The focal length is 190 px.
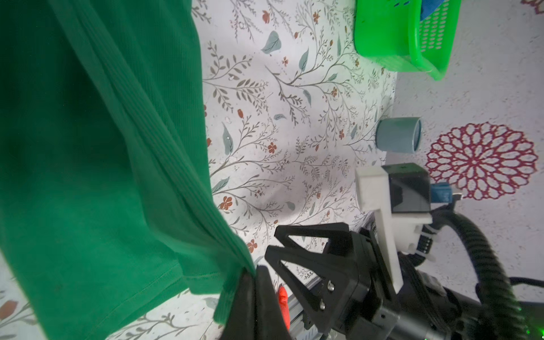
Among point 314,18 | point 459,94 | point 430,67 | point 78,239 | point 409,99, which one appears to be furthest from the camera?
point 409,99

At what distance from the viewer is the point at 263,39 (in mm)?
213

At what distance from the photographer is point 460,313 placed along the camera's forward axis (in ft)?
0.48

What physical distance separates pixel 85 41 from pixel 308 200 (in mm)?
301

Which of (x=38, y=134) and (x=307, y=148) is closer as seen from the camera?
(x=38, y=134)

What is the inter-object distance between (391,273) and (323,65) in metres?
0.26

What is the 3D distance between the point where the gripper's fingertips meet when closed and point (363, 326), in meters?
0.11

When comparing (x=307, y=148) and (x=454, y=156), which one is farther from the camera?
(x=454, y=156)

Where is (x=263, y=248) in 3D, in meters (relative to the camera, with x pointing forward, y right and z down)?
(0.265, 0.009, 0.105)

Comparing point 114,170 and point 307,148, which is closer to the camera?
point 114,170

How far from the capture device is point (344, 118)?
0.35m

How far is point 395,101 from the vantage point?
21.36 inches

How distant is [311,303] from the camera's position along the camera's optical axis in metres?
0.18

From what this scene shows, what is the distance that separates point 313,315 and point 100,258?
180 millimetres

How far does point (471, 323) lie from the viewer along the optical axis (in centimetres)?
14.0

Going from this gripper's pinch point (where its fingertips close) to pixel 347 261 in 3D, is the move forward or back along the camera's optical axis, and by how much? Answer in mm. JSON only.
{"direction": "forward", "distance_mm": 68}

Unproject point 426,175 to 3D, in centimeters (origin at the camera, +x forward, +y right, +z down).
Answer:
(13.6, 12.2, 0.5)

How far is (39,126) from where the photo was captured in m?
0.11

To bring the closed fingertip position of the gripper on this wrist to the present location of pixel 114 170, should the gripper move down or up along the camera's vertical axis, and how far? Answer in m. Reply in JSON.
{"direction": "up", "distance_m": 0.050}

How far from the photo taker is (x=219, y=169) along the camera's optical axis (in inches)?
7.97

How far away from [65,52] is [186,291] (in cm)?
20.8

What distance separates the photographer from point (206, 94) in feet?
0.59

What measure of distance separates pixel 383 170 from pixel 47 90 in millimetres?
228

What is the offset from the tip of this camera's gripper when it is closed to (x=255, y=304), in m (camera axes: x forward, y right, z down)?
(-0.025, 0.001, -0.004)

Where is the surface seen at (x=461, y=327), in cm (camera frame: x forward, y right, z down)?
(14.2, 15.3, 11.0)

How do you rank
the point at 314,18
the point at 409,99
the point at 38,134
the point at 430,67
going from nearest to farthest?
the point at 38,134, the point at 314,18, the point at 430,67, the point at 409,99

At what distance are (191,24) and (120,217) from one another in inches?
5.89
